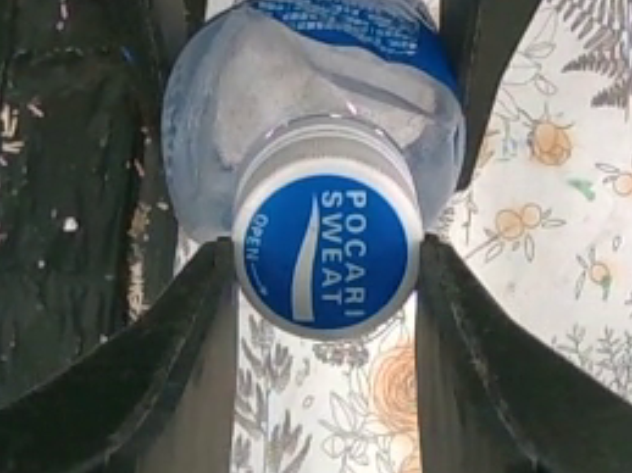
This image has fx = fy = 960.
**Trimming the image from the bottom edge upward, which of the blue-topped bottle cap at 325,232 or the Pocari Sweat bottle at 316,115 stays visible longer?**
The Pocari Sweat bottle

**Turn the image upside down: which of the Pocari Sweat bottle at 316,115 or the blue-topped bottle cap at 325,232 would now appear higher?**
The blue-topped bottle cap

